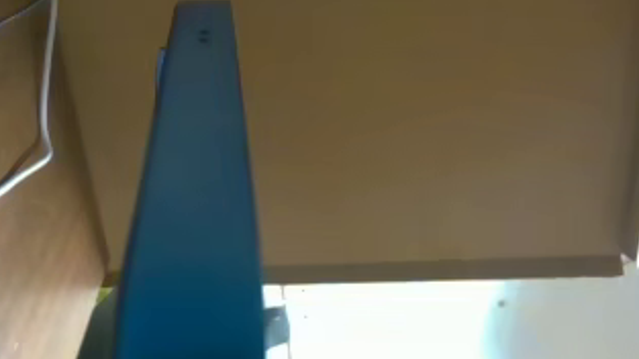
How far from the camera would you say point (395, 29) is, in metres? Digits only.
0.865
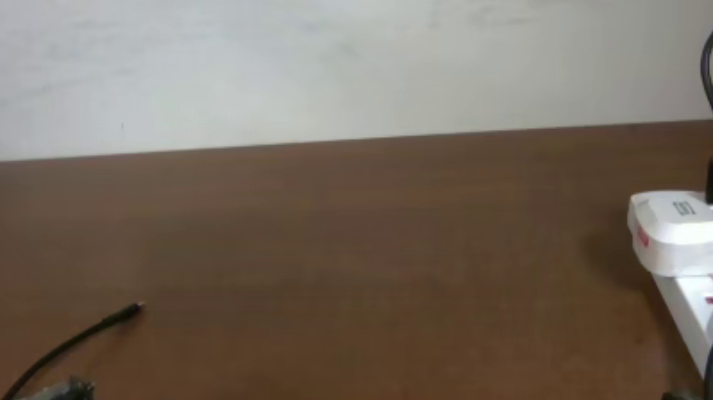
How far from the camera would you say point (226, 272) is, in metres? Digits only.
0.444
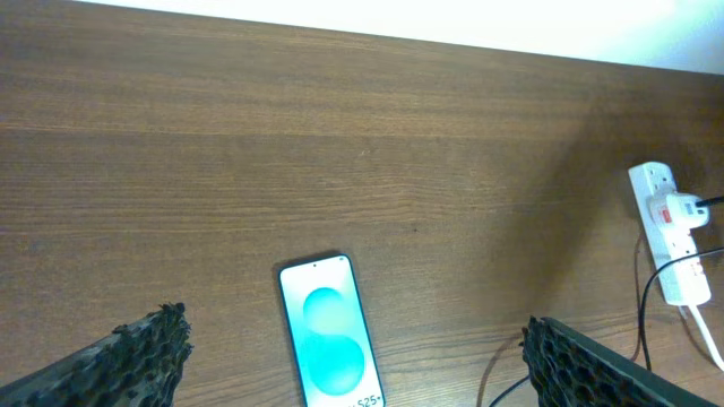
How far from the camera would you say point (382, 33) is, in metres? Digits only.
0.488
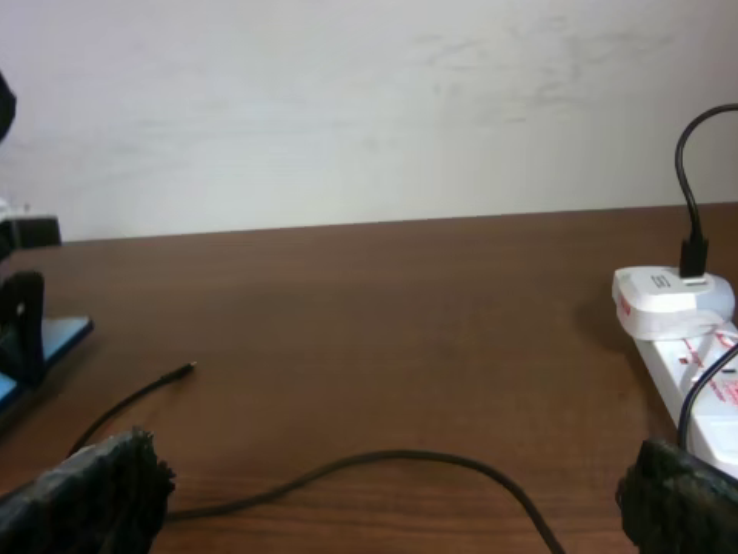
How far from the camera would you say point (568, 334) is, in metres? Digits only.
0.390
